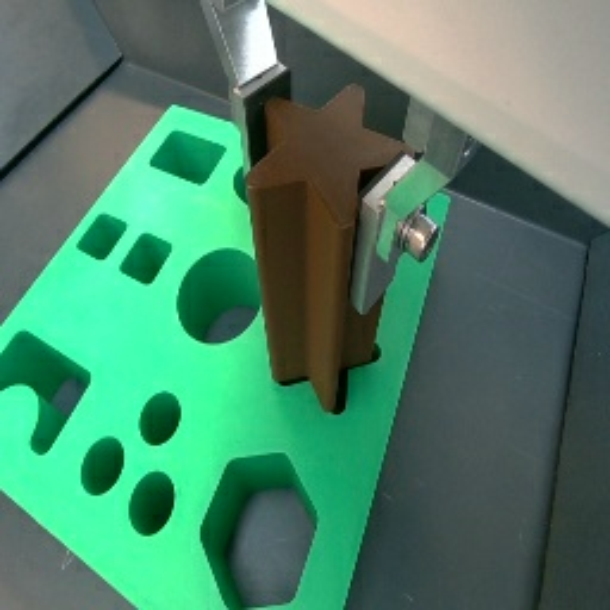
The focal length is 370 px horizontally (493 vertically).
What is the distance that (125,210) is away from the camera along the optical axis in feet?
0.858

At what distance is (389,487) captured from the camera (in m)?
0.220

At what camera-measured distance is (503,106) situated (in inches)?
2.49

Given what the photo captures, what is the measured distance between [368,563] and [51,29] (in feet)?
1.623

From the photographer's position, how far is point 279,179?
12.1 cm

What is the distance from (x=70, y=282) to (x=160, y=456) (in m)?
0.116

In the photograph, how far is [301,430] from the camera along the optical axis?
0.611ft

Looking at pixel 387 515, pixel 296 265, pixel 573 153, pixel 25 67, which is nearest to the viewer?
pixel 573 153

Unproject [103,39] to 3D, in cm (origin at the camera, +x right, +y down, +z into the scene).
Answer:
(-22.7, -23.3, 42.9)

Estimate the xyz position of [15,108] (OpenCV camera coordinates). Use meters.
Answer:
(-0.289, -0.151, 0.377)

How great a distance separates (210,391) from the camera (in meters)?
0.198

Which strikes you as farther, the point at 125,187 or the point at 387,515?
the point at 125,187

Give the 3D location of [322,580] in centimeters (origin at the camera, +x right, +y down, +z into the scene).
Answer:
(1.1, 8.8, 15.8)

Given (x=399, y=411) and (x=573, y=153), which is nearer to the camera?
(x=573, y=153)

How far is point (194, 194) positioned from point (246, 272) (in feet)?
0.197

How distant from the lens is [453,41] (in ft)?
0.215

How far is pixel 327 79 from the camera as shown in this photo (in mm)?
322

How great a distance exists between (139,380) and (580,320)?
0.284 meters

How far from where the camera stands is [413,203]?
106 mm

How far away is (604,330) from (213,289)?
0.838ft

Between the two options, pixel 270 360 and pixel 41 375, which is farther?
pixel 41 375

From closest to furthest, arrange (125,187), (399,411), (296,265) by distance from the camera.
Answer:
(296,265) < (399,411) < (125,187)

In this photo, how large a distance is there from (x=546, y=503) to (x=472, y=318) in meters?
0.096
